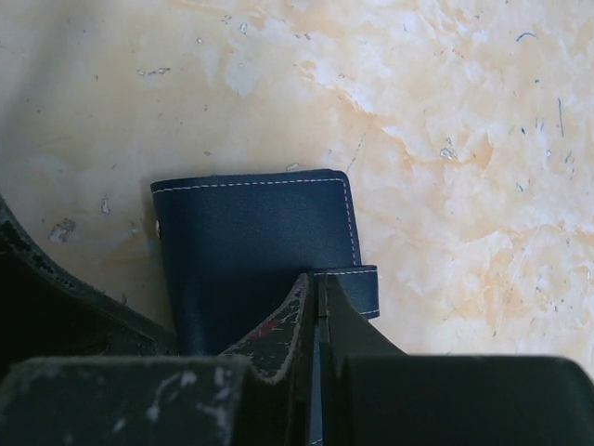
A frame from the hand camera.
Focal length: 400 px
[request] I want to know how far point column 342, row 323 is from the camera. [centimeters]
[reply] 9.5 centimeters
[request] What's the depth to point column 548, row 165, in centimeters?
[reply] 23.3 centimeters
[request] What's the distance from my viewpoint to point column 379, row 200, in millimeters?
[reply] 185 millimeters
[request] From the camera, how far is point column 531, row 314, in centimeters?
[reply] 22.2 centimeters
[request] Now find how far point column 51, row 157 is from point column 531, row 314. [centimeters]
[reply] 24.4 centimeters
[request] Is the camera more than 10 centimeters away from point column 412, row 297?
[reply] yes
